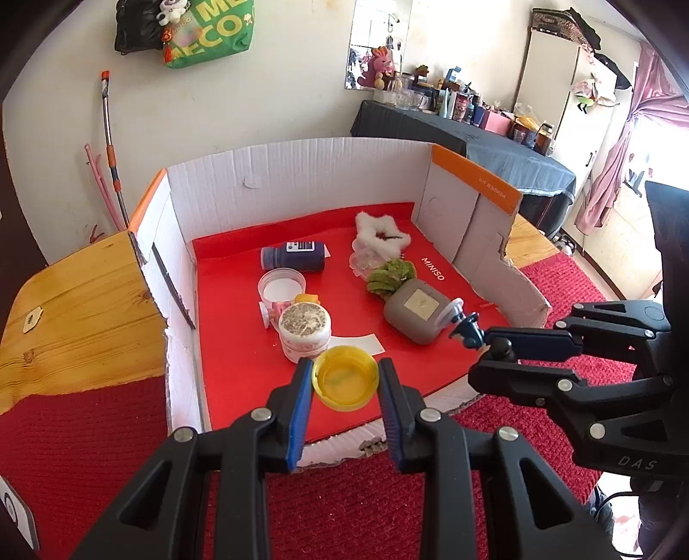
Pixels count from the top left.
Comparing how far the cream jar and the green scrunchie are from the camera, the nearer is the cream jar.
The white fluffy star appears at a camera distance of 282 millimeters.
The dark blue bottle sits 228 millimeters from the camera.
Of the yellow cap and the grey case, the one with the larger depth is the grey case.
End to end, the dark blue bottle spans about 60 millimeters.
Comparing how far the red mat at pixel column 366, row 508 and the cardboard box are from the camera, the farther is the cardboard box.
To fit around the dark blue bottle, the fingers should spread 26 millimeters.
